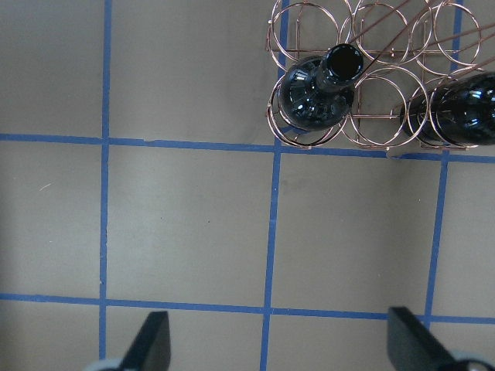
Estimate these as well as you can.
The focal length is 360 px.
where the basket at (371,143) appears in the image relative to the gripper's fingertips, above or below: Above
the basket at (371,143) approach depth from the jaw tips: 30.4cm
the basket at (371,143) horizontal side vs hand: Right
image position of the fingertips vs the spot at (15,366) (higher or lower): Higher
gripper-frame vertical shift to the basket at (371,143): Up by 8.4cm
